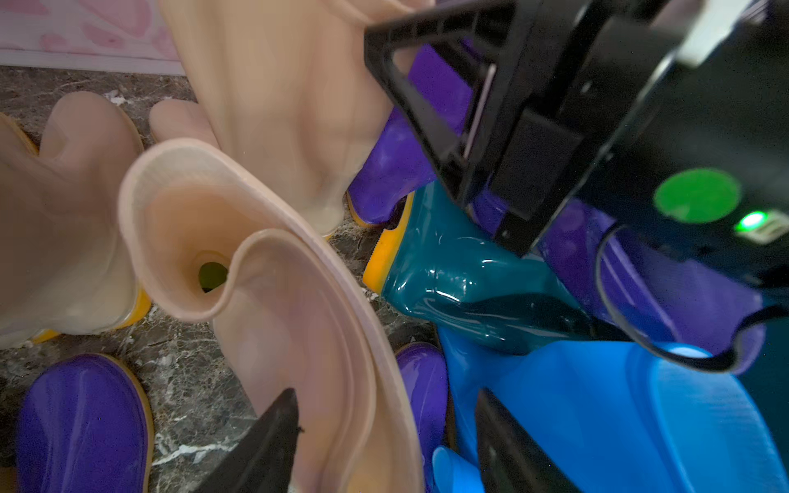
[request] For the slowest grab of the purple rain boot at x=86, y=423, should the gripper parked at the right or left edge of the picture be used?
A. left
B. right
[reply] B.
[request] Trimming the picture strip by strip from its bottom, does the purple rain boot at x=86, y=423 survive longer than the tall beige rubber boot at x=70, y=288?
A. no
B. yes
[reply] A.
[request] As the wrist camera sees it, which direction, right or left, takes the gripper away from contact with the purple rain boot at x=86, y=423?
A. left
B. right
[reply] B.
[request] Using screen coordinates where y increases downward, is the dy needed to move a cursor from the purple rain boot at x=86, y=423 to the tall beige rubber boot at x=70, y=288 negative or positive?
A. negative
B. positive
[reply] A.
